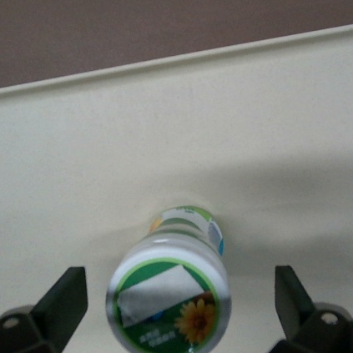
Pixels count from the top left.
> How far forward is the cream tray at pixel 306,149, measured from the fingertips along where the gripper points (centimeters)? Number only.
6
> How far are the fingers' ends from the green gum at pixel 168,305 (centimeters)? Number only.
2
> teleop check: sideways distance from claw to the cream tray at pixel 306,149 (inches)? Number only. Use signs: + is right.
+3
